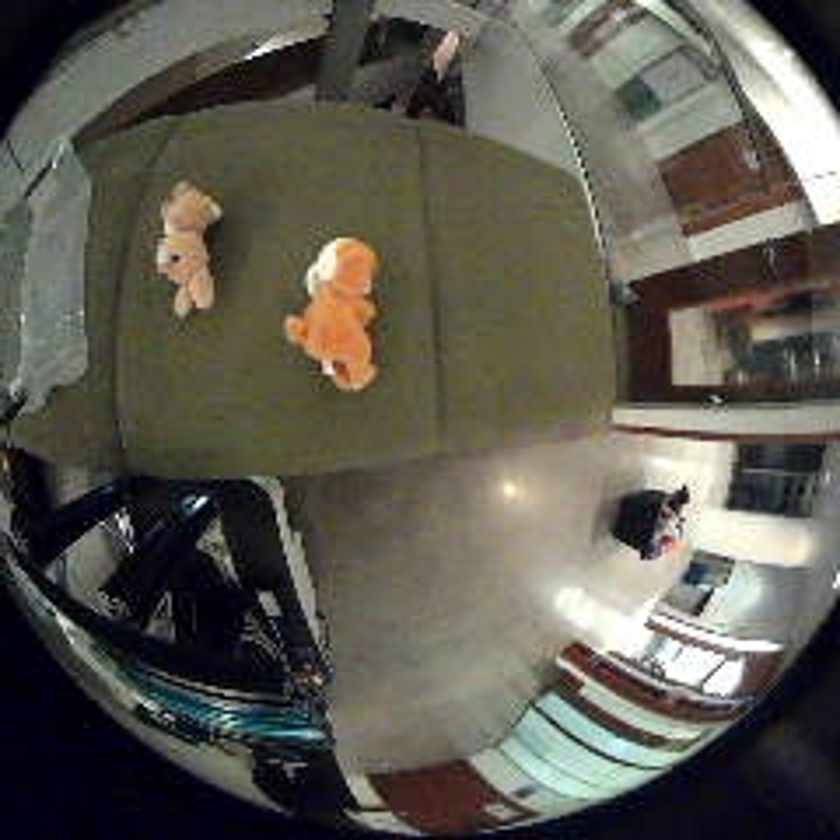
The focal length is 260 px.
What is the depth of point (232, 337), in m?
0.330
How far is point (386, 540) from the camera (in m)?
0.837
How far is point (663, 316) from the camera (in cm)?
121.3
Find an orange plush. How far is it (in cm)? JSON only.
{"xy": [327, 330], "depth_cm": 29.2}
